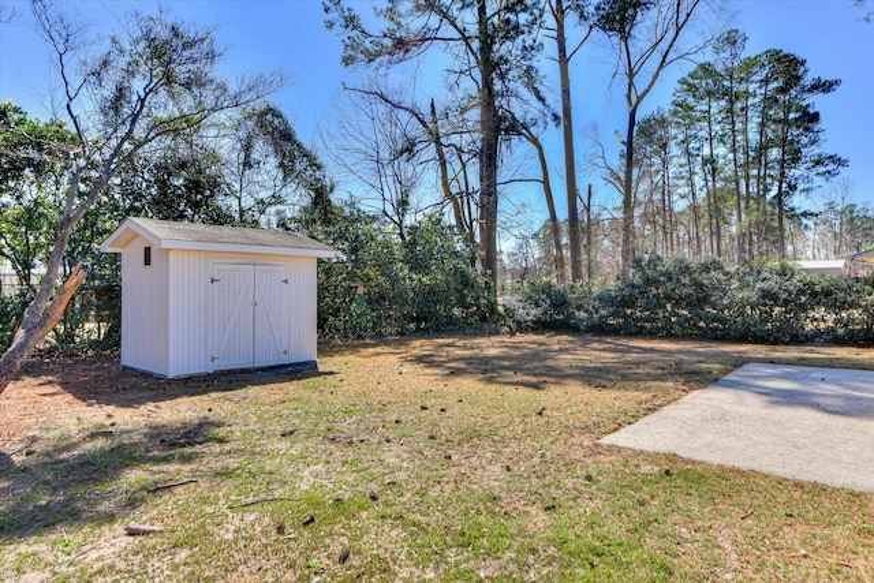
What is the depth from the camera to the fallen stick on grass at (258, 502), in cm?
266.2
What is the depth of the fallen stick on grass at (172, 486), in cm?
289.8
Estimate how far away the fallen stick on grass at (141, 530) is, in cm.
235.4
